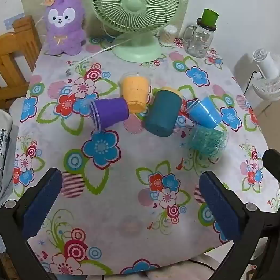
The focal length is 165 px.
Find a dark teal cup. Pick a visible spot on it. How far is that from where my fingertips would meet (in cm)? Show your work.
Where the fingertips would meet: pixel (129, 165), depth ≈ 13.1 cm
Dark teal cup: pixel (162, 113), depth ≈ 35.1 cm
Ahead = object depth − fingertip depth = 35.1 − 13.1 = 22.0 cm
Right of the fingertips ≈ 7.2 cm
Down from the fingertips ≈ -5.3 cm
Straight-line distance = √(ahead² + right² + down²) = √(22.0² + 7.2² + (-5.3)²) = 23.7 cm
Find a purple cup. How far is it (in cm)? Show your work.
Position in the image: (110, 112)
Edges: (104, 98), (115, 123)
Size in the image = √((115 − 104)² + (123 − 98)²) = 27 px
Actual size ≈ 5.8 cm
Distance = focal length × actual size / size in the image = 165 × 5.8 / 27 = 35.4 cm
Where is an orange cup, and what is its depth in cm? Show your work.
Position in the image: (135, 93)
Edges: (135, 75), (135, 113)
Size in the image = 113 − 75 = 38 px
Actual size ≈ 9.1 cm
Distance = focal length × actual size / size in the image = 165 × 9.1 / 38 = 39.5 cm
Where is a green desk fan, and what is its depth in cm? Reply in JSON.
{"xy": [136, 7], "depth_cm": 30.1}
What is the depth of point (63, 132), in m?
0.367
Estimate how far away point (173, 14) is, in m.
0.333
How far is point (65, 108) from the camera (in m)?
0.400
